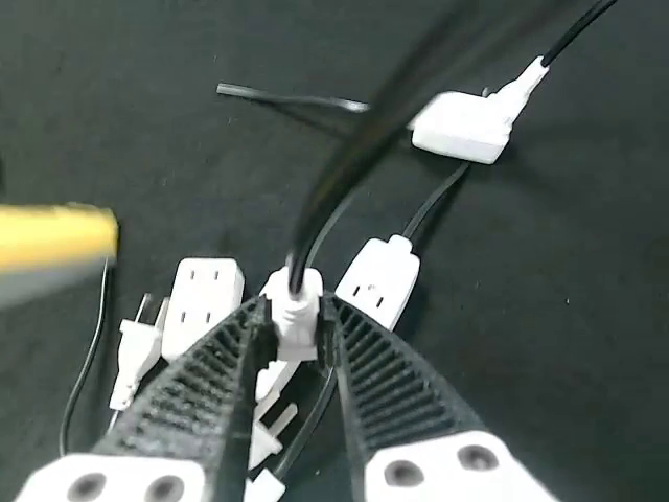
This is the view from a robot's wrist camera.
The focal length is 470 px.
How far apart are the spot at pixel (188, 237) and the white two-prong plug seen at (298, 323) in real space, point to point, in centimeters?

The segment joining the spot at pixel (188, 237) and the white two-prong plug seen at (298, 323) has a length of 15.6cm.

How far does the spot at pixel (420, 296) lie from the point of view of this shot, in centimeters?

The distance between the lens and the spot at pixel (420, 296) is 23.2cm.

Find the distance between the spot at pixel (226, 418) and the camera. Use centimeters.

The distance from the camera to the spot at pixel (226, 418) comes out to 8.7cm.

Are the camera and the white two-prong plug seen at (298, 323) more than 27cm apart? True or false?

false

